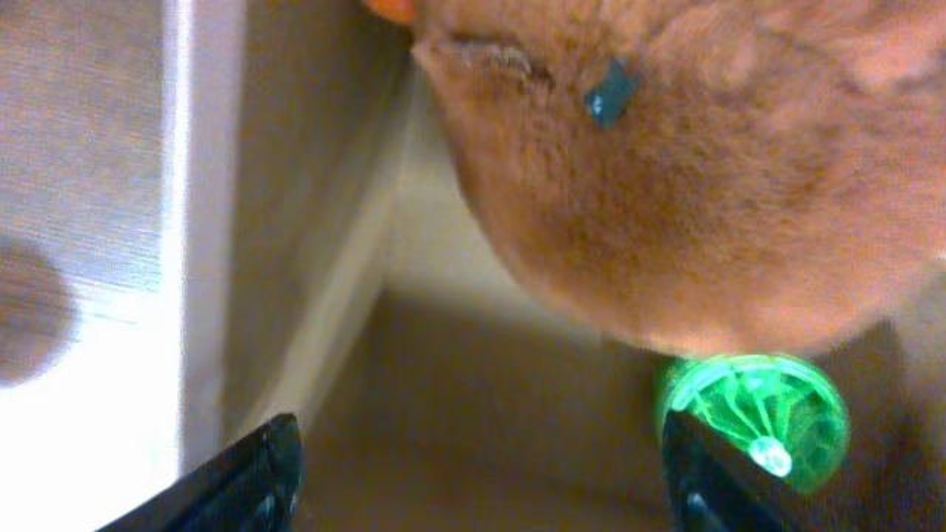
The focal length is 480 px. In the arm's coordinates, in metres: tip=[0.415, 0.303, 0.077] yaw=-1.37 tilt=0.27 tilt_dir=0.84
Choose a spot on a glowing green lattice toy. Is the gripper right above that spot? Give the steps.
Glowing green lattice toy: pixel (760, 396)
Going straight down, the gripper lands at: (505, 316)
Error right in the picture ≈ 0.077 m
Error up in the picture ≈ -0.013 m
Picture right, in the arm's axes = (cos(yaw), sin(yaw)) = (cos(-1.37), sin(-1.37)) = (0.199, -0.980)
Picture up, in the arm's axes = (-sin(yaw), cos(yaw)) = (0.980, 0.199)
Move = error right × picture right + error up × picture up = 0.077 × (0.199, -0.980) + (-0.013) × (0.980, 0.199) = (0.003, -0.078) m
Target = tip + move = (0.415, 0.303) + (0.003, -0.078) = (0.418, 0.225) m
Distance to move = √(0.003² + (-0.078)²) = 0.078 m
Lined up (within 0.02 m)? 0.078 ≥ 0.02, so no
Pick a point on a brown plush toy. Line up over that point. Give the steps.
Brown plush toy: pixel (707, 206)
Going straight down, the gripper lands at: (505, 316)
Error right in the picture ≈ 0.040 m
Error up in the picture ≈ 0.047 m
Picture right, in the arm's axes = (cos(yaw), sin(yaw)) = (cos(-1.37), sin(-1.37)) = (0.199, -0.980)
Picture up, in the arm's axes = (-sin(yaw), cos(yaw)) = (0.980, 0.199)
Move = error right × picture right + error up × picture up = 0.040 × (0.199, -0.980) + 0.047 × (0.980, 0.199) = (0.054, -0.030) m
Target = tip + move = (0.415, 0.303) + (0.054, -0.030) = (0.469, 0.273) m
Distance to move = √(0.054² + (-0.030)²) = 0.062 m
Already lined up (within 0.02 m)? 0.062 ≥ 0.02, so no
